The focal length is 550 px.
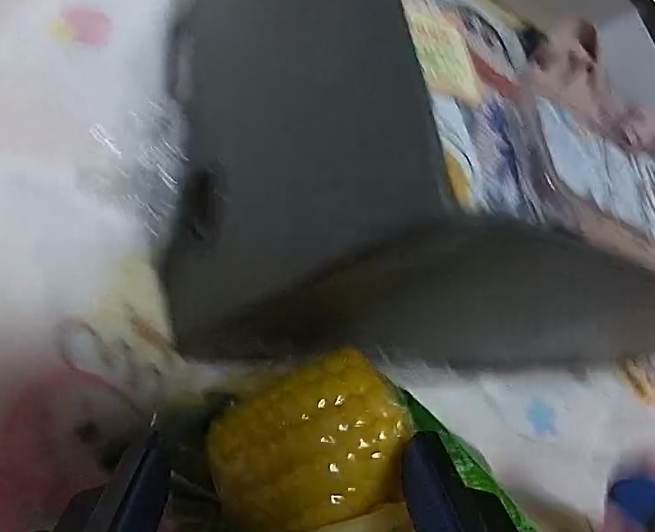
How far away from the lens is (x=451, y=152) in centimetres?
18.8

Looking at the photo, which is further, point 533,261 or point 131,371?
point 131,371

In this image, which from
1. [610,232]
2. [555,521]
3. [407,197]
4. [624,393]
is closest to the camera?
[407,197]

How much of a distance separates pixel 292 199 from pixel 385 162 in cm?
2.6

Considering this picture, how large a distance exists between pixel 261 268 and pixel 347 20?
0.051m

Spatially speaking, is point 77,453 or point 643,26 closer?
point 77,453

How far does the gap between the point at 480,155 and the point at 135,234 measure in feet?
0.424

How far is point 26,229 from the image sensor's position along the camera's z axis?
115 millimetres

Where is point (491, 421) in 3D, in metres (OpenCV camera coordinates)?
(0.066, 0.061, 0.205)

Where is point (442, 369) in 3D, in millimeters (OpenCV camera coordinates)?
(44, 39, 202)

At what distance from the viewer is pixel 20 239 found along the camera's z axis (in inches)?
4.43

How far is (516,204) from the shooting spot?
20.4 centimetres

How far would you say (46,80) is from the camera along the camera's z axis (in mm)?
134

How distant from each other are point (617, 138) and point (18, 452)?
30.0 centimetres

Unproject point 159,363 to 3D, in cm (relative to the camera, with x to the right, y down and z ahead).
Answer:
(-4.3, 2.5, 13.2)

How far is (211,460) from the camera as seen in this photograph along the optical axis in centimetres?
11.0

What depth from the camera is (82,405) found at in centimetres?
11.0

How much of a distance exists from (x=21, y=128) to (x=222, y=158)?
0.183ft

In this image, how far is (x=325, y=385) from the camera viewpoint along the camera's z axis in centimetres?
11.2

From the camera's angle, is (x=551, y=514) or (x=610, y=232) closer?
(x=551, y=514)

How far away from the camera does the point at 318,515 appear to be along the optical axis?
10.1 cm

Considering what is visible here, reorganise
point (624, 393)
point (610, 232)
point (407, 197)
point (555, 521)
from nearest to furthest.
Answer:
point (407, 197) < point (555, 521) < point (610, 232) < point (624, 393)

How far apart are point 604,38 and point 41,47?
1.216ft
